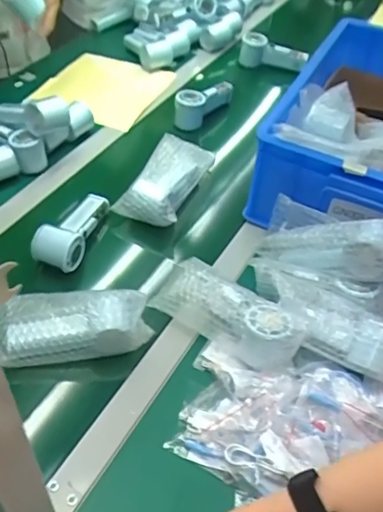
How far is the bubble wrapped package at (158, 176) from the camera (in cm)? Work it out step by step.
Edges: (189, 142), (139, 220)
Physical span ≈ 15.0 cm
Span in the image = √((189 − 139)² + (220 − 142)²) = 93 px
Focal length ≈ 510 px
Distance from the camera = focal length × physical span / span in the image = 510 × 15.0 / 93 = 82.3 cm
